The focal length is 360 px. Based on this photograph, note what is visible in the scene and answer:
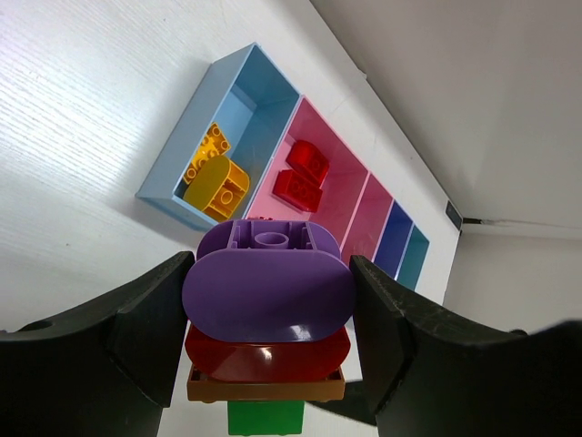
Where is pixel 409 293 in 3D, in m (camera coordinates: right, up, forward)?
(0.035, -0.020, 0.099)

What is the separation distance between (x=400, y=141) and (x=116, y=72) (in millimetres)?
505

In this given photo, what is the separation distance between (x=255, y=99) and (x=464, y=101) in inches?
14.20

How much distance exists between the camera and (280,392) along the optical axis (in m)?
0.14

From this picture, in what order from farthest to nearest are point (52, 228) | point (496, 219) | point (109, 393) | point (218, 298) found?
point (496, 219), point (52, 228), point (218, 298), point (109, 393)

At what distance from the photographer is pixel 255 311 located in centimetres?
12.6

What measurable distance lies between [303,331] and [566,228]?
0.91 m

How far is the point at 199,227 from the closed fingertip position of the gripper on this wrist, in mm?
224

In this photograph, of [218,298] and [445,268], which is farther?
[445,268]

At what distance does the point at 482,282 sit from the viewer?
0.91 meters

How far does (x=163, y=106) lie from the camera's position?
0.34 meters

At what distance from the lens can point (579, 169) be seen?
0.61 meters

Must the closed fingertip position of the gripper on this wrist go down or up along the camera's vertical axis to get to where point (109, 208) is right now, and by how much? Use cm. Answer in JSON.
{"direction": "up", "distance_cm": 2.9}

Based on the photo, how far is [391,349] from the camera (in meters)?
0.09

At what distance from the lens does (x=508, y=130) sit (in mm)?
587

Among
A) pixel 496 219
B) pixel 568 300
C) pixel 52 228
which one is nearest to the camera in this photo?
pixel 52 228

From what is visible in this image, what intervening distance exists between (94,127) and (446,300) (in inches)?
36.49

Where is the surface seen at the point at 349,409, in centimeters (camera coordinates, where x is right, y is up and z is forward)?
(3.5, -10.0, 18.9)

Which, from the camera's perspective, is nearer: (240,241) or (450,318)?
(450,318)

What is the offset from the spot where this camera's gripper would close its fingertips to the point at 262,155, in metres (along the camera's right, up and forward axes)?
(-0.017, 0.084, 0.210)

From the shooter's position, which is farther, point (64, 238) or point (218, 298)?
point (64, 238)

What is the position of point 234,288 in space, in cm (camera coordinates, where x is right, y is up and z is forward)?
(-1.7, -2.3, 12.4)

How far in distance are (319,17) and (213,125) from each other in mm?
257

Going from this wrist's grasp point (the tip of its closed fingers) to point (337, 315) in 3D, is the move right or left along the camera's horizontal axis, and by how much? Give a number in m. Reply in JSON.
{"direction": "right", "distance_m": 0.025}

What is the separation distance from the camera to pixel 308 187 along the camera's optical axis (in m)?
0.46

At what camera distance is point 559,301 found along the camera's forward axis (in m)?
0.79

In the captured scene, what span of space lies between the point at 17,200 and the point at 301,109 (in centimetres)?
27.7
